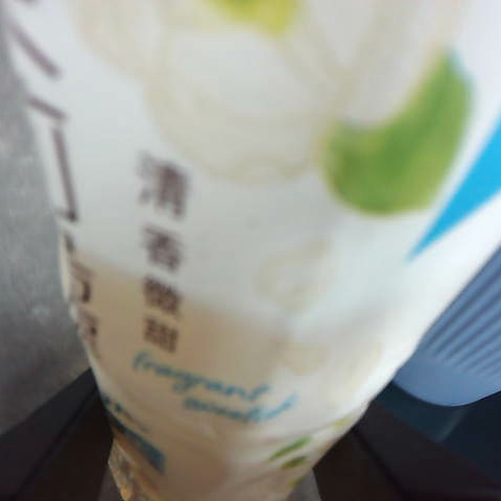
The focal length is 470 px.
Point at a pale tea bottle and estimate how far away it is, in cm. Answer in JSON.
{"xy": [255, 239], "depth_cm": 4.7}
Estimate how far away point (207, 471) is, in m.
0.08
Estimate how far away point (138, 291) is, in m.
0.05
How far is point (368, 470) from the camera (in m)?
0.08
